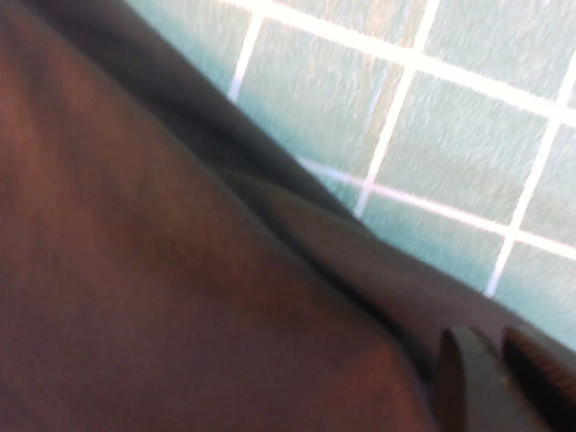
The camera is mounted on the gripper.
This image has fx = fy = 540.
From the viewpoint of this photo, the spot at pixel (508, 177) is 17 cm away.
